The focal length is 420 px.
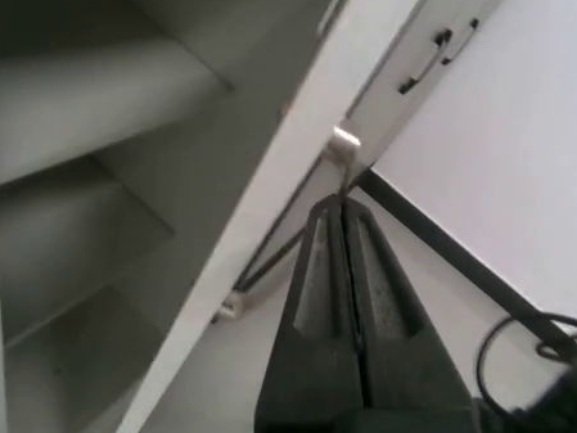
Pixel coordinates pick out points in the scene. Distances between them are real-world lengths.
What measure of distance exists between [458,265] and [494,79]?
0.70 metres

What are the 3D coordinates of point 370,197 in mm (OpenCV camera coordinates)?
(330, -78, 1677)

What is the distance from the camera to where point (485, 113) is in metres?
1.37

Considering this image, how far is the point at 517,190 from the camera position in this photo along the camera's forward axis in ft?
4.61

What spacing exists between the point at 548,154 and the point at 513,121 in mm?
155

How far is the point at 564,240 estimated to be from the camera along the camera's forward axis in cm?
138.3

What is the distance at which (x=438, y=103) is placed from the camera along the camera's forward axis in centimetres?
143.3

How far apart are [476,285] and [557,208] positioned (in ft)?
1.36

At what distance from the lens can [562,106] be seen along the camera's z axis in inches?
49.05

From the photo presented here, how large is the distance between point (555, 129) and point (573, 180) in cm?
18.0

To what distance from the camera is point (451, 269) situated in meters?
1.59

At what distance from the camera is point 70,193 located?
0.33 m

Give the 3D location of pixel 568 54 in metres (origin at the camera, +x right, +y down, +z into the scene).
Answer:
(0.819, -0.474, 1.188)

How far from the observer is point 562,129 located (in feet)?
4.16

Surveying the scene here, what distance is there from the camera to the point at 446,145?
1.48 meters

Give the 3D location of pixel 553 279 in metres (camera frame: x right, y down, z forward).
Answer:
(0.952, 0.226, 1.450)
